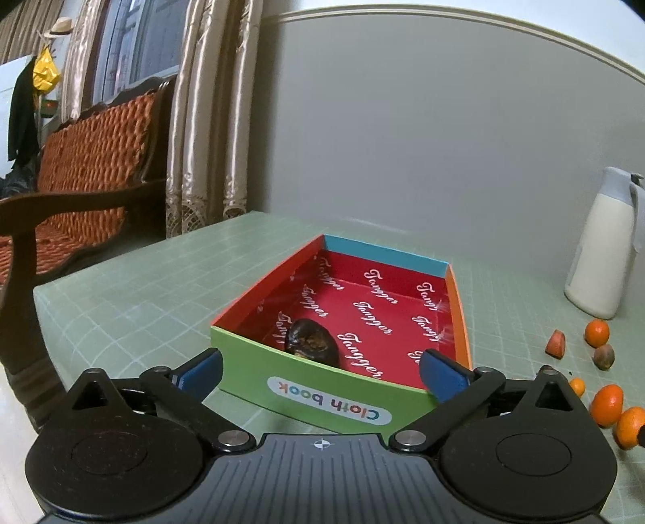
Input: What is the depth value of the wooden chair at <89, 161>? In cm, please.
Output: The depth is 83.4 centimeters.
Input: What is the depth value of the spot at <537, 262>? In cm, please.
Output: The depth is 50.9 centimeters.
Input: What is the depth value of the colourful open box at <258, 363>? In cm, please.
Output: The depth is 17.2 centimeters.
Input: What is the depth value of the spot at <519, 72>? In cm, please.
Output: The depth is 39.9 centimeters.
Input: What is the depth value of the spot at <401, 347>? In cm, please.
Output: The depth is 27.5 centimeters.
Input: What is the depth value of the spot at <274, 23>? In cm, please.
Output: The depth is 57.6 centimeters.
